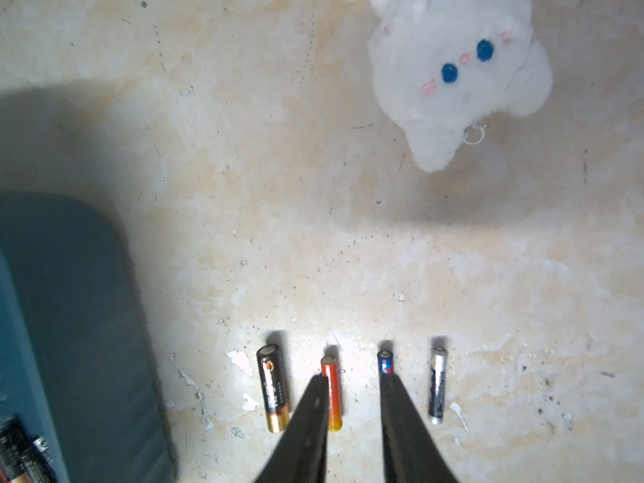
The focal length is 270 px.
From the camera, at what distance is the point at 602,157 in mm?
134

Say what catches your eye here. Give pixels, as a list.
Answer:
- orange battery [335,402]

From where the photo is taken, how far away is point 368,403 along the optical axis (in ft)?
0.571

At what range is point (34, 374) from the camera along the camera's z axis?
0.413ft

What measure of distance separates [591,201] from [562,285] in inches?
1.79

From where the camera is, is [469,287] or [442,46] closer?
[442,46]

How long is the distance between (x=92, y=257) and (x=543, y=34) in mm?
267

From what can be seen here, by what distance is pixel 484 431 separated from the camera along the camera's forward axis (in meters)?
0.164

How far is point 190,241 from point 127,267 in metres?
0.048

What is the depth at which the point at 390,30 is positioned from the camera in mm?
110

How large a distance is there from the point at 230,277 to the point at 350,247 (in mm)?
79

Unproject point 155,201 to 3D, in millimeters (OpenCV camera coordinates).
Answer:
(-105, -24, 180)

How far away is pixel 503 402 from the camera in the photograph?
159 mm

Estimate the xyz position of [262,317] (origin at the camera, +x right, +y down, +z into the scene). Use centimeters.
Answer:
(-3.8, 4.6, 17.8)

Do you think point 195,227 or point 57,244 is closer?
point 57,244

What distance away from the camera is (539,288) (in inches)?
5.81

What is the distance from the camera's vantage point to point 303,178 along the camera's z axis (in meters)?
0.162
